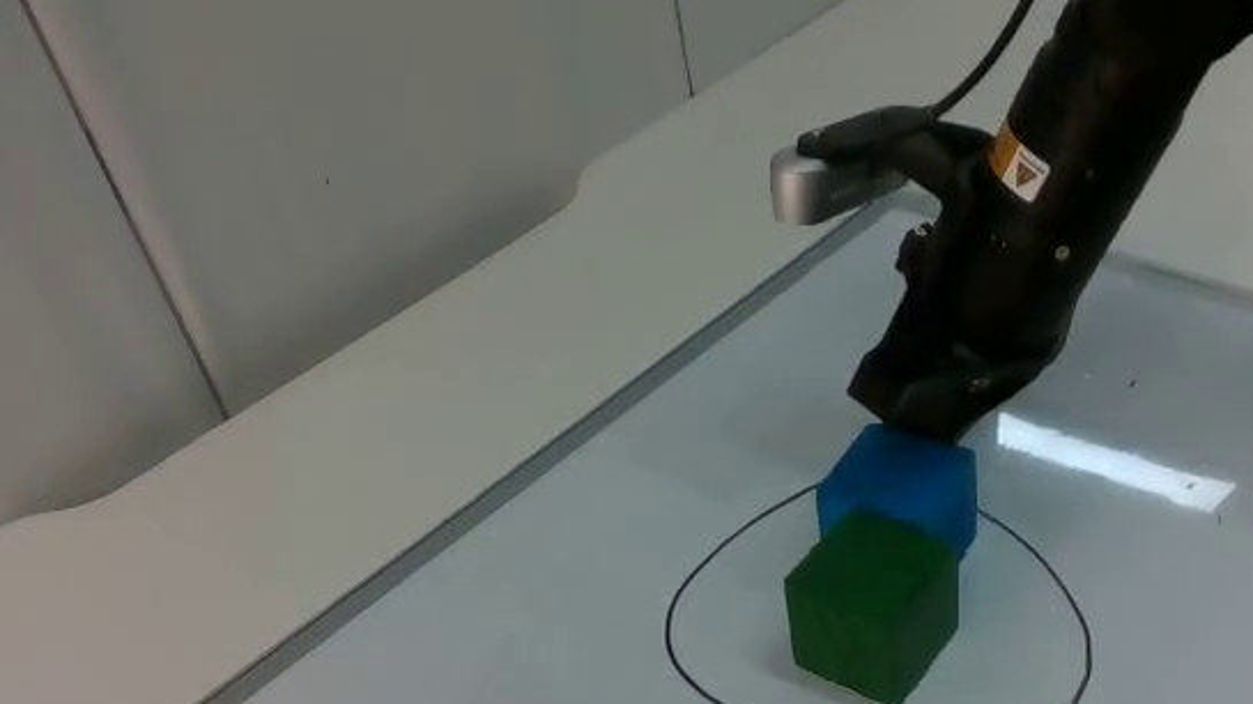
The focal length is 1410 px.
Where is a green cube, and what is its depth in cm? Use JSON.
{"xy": [877, 590], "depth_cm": 51.9}
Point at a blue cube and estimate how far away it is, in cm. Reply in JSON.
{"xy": [897, 475], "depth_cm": 56.4}
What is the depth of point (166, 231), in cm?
73.2
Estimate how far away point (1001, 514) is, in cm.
61.8
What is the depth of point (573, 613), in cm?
60.9
